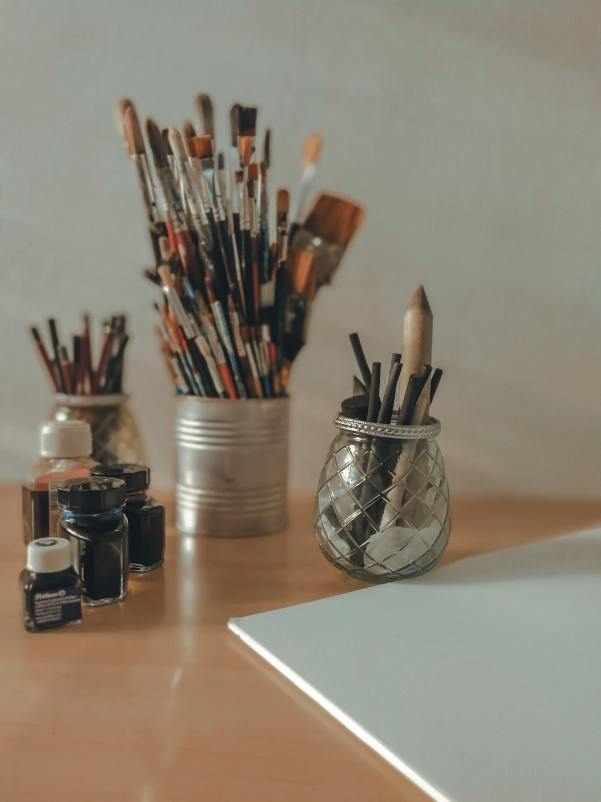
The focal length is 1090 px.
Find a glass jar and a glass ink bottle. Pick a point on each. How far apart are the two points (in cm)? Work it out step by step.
Glass jar: at (383, 500), depth ≈ 72.8 cm
Glass ink bottle: at (97, 536), depth ≈ 70.1 cm
Gap across the image ≈ 18.7 cm
Depth gap = 72.8 − 70.1 = 2.7 cm
Straight-line distance = √(gap across the image² + depth gap²) = √(18.7² + 2.7²) = 18.9 cm
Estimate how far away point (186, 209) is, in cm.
83.8
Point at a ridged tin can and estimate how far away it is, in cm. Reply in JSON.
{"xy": [232, 465], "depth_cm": 85.5}
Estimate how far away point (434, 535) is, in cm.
74.0
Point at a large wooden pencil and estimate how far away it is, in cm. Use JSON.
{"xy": [417, 349], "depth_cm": 74.6}
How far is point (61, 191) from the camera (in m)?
1.076
